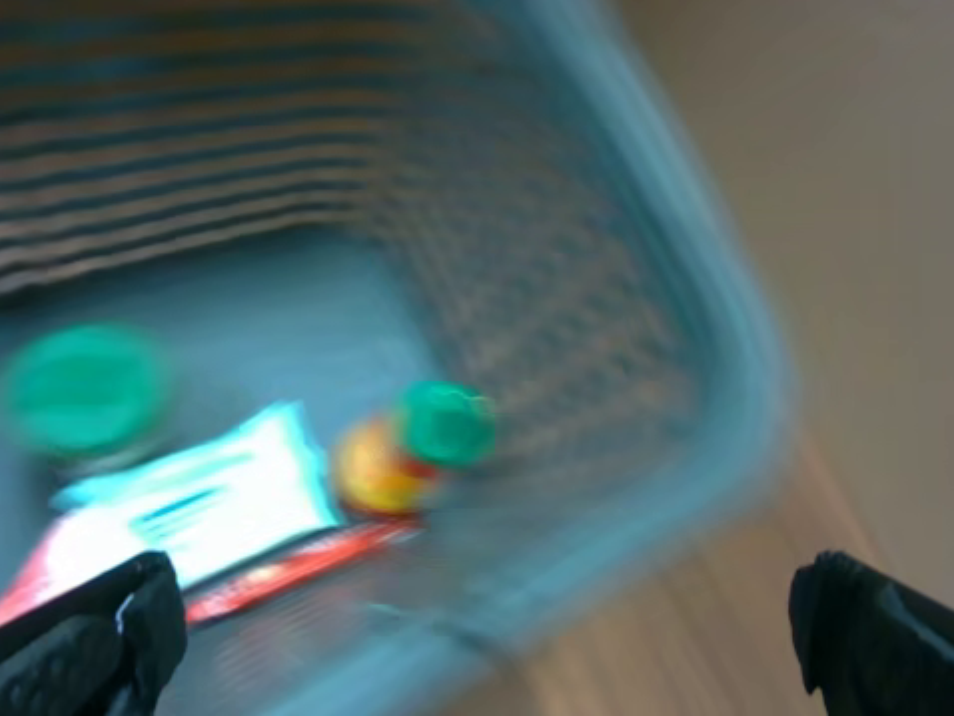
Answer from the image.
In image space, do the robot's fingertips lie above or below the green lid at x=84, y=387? The robot's fingertips appear below the green lid at x=84, y=387 in the photo.
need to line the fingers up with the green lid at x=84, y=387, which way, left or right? Hmm, left.
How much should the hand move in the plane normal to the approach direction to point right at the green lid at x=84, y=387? Move the gripper 217 mm to the left and 91 mm down.
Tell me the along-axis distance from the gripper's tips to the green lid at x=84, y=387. 225 mm or so.
